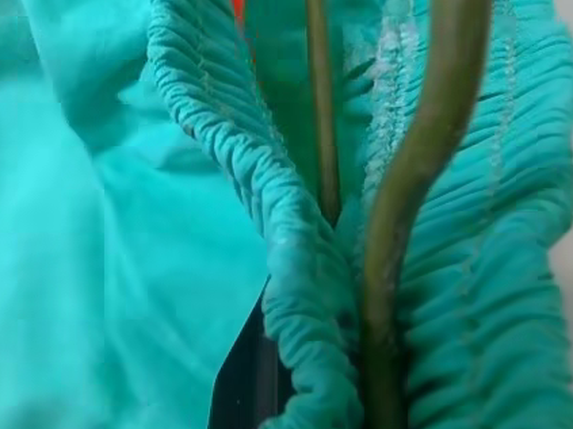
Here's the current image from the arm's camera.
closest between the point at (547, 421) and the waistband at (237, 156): point at (547, 421)
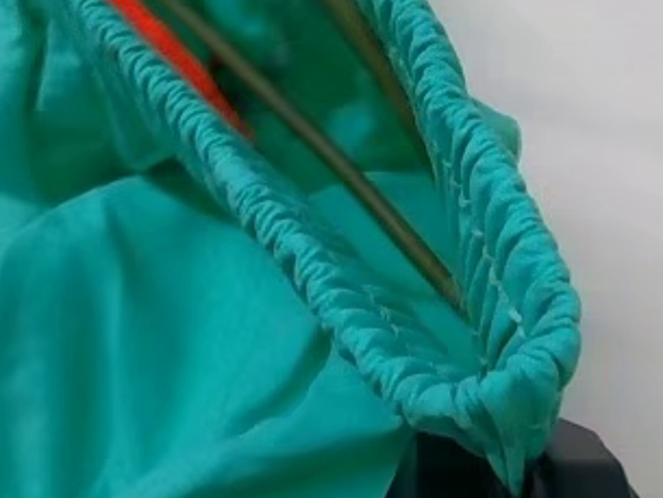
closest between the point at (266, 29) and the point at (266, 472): point at (266, 472)
